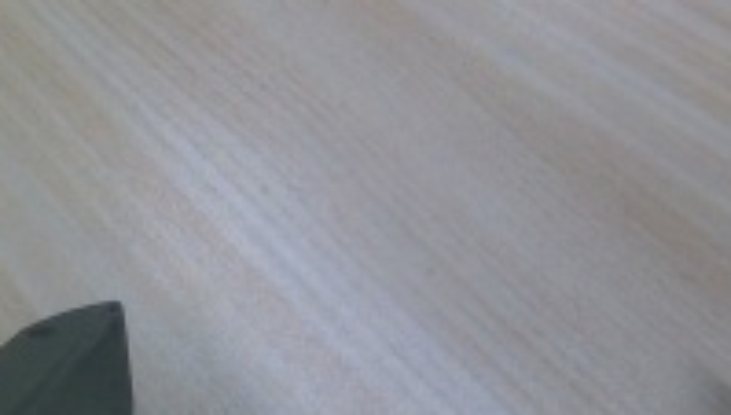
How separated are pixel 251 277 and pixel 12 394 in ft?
0.164

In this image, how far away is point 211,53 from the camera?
14.3cm

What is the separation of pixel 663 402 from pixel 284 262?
5.7cm

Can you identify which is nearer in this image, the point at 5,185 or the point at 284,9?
the point at 5,185

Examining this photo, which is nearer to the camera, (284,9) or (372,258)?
(372,258)

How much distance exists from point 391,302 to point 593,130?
0.046 m

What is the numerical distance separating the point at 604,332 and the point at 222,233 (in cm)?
5.8

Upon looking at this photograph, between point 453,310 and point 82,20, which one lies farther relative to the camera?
point 82,20

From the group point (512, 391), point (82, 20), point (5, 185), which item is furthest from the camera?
point (82, 20)

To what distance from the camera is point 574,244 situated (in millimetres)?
119

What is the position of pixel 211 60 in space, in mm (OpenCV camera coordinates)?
(-27, -25, 142)

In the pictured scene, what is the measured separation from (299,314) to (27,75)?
67mm

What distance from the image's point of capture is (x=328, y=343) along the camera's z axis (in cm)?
11.0

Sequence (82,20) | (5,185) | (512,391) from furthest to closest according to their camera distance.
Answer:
(82,20)
(5,185)
(512,391)

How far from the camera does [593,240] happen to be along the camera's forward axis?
119 mm

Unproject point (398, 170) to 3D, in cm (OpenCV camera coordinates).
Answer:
(0.5, -0.5, 12.8)

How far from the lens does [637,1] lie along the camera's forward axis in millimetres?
148

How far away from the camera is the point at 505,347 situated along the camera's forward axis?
0.360ft

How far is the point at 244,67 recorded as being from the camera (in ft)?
0.462

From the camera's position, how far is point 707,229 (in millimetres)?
120

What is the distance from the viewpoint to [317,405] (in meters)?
0.105

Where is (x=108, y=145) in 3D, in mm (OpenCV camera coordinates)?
(-42, -10, 132)
